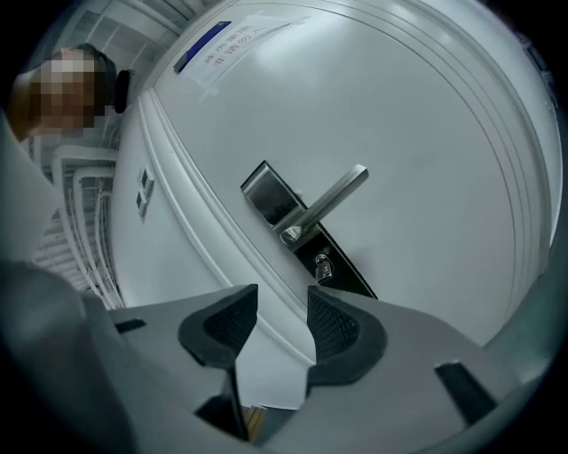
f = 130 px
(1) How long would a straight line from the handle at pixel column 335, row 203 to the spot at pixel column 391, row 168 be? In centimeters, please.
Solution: About 13.1 centimeters, straight-line.
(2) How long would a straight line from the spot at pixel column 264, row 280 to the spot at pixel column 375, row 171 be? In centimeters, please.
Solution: About 28.2 centimeters, straight-line.
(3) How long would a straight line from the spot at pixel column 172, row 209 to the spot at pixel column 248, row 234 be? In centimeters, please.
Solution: About 26.7 centimeters, straight-line.
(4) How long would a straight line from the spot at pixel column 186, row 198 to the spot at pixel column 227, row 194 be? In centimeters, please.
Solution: About 11.6 centimeters, straight-line.
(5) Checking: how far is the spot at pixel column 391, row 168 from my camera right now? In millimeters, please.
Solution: The depth is 168 millimeters.
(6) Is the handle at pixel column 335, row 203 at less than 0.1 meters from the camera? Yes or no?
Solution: no
